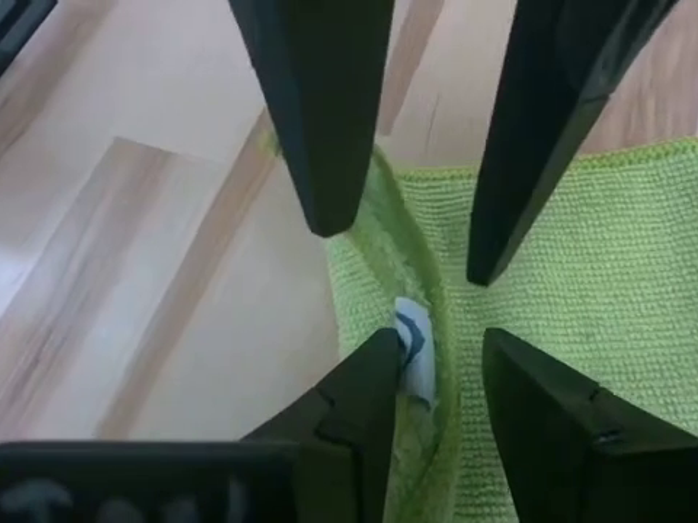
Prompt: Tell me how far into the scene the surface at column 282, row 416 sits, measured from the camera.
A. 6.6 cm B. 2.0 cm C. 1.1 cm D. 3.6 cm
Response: A

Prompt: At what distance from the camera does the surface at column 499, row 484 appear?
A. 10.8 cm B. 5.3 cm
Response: A

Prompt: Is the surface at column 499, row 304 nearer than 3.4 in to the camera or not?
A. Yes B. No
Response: B

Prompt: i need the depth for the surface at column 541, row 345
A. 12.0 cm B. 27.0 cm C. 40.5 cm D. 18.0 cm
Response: A

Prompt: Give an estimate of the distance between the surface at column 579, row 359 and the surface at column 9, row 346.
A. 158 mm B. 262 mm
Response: A

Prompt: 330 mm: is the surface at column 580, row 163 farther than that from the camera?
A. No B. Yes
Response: A

